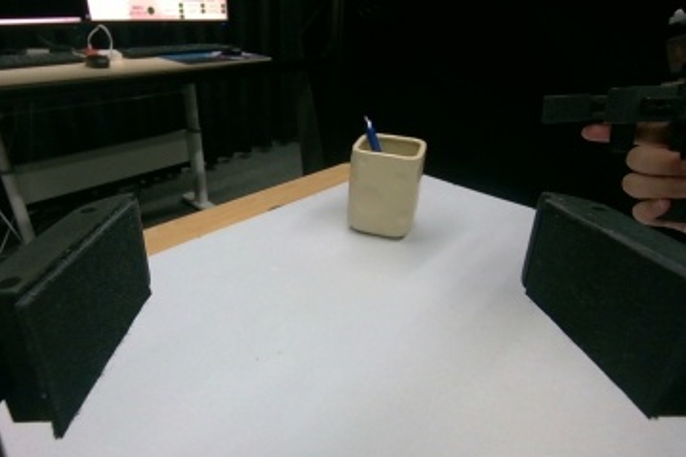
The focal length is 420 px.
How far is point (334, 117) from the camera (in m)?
1.332
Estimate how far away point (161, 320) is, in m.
0.373
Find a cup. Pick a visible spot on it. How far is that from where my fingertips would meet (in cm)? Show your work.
Where the fingertips would meet: at (343, 236), depth ≈ 11.2 cm
Cup: at (387, 183), depth ≈ 47.5 cm
Forward = object depth - fingertip depth = 47.5 - 11.2 = 36.3 cm
Right of the fingertips ≈ 8.3 cm
Down from the fingertips ≈ -5.4 cm
Distance = √(forward² + right² + down²) = √(36.3² + 8.3² + (-5.4)²) = 37.6 cm
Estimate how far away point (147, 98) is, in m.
2.027
